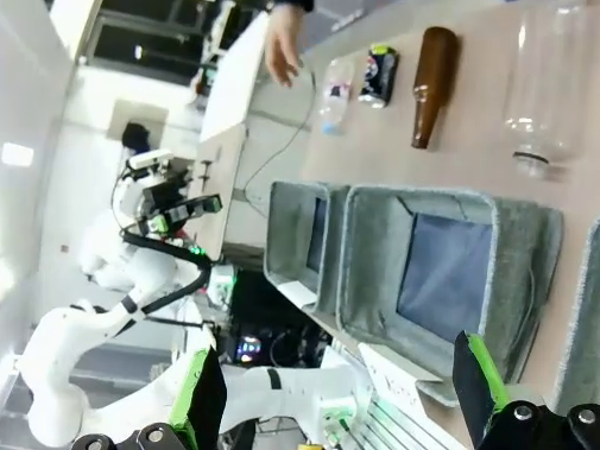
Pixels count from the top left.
(1) Which would the camera see as farther away: the surface at (x=540, y=64) or the surface at (x=166, y=185)? Reply in plain English.
Solution: Looking at the surface at (x=540, y=64) and the surface at (x=166, y=185), the one further back is the surface at (x=166, y=185).
(2) nearer the camera? the surface at (x=488, y=90) or the surface at (x=259, y=302)
Reply in plain English.
Solution: Depth-wise, of the surface at (x=488, y=90) and the surface at (x=259, y=302), the nearer is the surface at (x=488, y=90).
(3) What is the depth value of the surface at (x=63, y=179)? Use inches. Reply in plain English.
Solution: In this image, the depth of the surface at (x=63, y=179) is roughly 180.8 inches.
(4) Does the gap between the lens and the surface at (x=169, y=38) exceed 400 inches? Return a boolean.
Solution: false
(5) Depth of the surface at (x=389, y=323) from the viewer? Use inches. Reply in plain English.
Solution: The depth of the surface at (x=389, y=323) is 25.4 inches.
